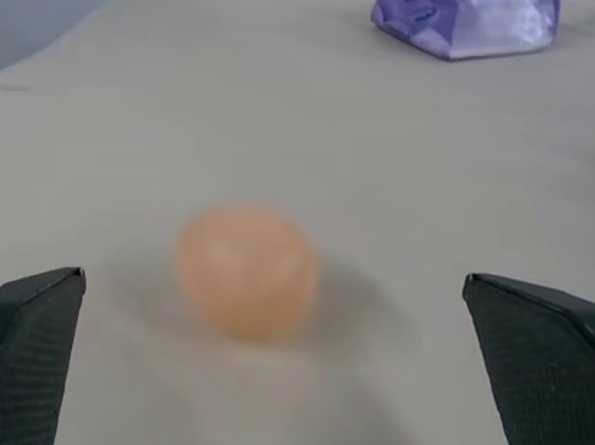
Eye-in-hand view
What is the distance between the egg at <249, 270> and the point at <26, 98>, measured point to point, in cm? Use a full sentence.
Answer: As the crow flies, the egg at <249, 270> to the point at <26, 98> is 30.3 cm.
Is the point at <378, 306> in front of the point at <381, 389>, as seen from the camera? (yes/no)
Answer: No
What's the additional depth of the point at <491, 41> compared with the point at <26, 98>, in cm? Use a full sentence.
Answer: Seen from the camera, the point at <491, 41> lies further off than the point at <26, 98> by about 8.3 cm.
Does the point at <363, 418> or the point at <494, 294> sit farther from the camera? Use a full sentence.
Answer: Given the point at <363, 418> and the point at <494, 294>, the farther one from the lens is the point at <363, 418>.
